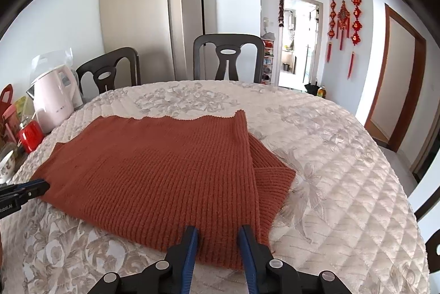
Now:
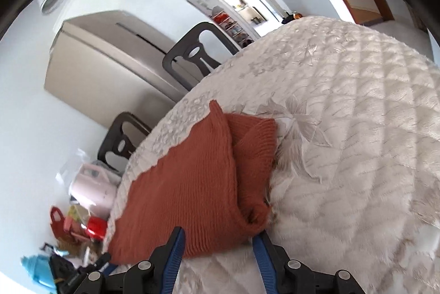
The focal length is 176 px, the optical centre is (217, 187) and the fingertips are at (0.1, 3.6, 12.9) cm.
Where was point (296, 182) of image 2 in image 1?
[293, 233]
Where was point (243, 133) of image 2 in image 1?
[263, 165]
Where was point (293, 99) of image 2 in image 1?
[311, 167]
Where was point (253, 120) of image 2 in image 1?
[275, 160]
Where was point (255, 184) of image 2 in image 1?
[265, 218]
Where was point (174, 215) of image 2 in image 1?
[154, 195]
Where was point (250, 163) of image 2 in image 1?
[264, 196]
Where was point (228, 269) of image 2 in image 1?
[199, 279]
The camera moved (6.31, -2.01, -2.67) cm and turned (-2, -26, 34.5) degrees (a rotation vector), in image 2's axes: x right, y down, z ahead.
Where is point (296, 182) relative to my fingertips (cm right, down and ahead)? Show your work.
Same point in image 1: (293, 233)
Lens distortion: small
Corrected for the turn = (293, 233) rotated by (2, 26, -34.5) degrees = (436, 142)
Parallax in x = 436 - 296 = 140 px
Pixels from centre = 436 - 217 = 219 px
Depth = (focal length · move right - pixels from centre · move ahead) / parallax = (176 · 6.31 - 219 · (-2.67)) / 140 = (1110.56 - (-584.73)) / 140 = 1695.29 / 140 = 12.1 cm
Right of the camera ≈ 5.9 cm
Down from the camera ≈ -0.3 cm
From the fingertips = (right, down, depth) - fingertips = (5.9, -0.3, 12.1) - (0.1, 3.6, 12.9) = (5.8, -3.9, -0.8) cm
Would the fingertips close on that exact spot? no
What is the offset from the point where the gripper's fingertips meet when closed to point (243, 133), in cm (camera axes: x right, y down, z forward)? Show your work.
Same point in image 1: (263, 165)
Lens distortion: small
Corrected for the turn = (263, 165) rotated by (2, 26, -34.5) degrees = (332, 98)
Parallax in x = 332 - 243 = 89 px
Pixels from centre = 332 - 217 = 115 px
Depth = (focal length · move right - pixels from centre · move ahead) / parallax = (176 · 6.31 - 115 · (-2.67)) / 89 = (1110.56 - (-307.05)) / 89 = 1417.61 / 89 = 15.9 cm
Right of the camera ≈ 2.5 cm
Down from the camera ≈ -5.1 cm
From the fingertips = (right, down, depth) - fingertips = (2.5, -5.1, 15.9) - (0.1, 3.6, 12.9) = (2.4, -8.7, 3.0) cm
Would the fingertips close on that exact spot? no
